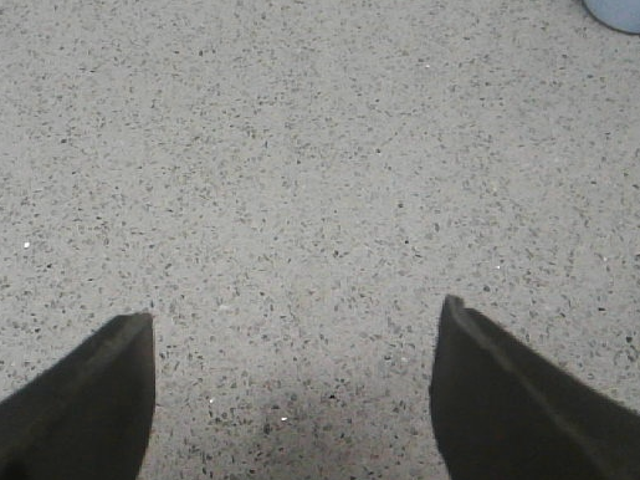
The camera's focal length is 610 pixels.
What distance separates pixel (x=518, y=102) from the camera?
about 32.5 cm
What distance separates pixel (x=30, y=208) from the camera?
about 28.9 cm
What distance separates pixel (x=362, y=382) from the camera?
about 25.7 cm
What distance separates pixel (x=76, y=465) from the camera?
about 8.3 cm
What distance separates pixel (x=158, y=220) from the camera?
about 28.8 cm
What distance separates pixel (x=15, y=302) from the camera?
about 26.7 cm
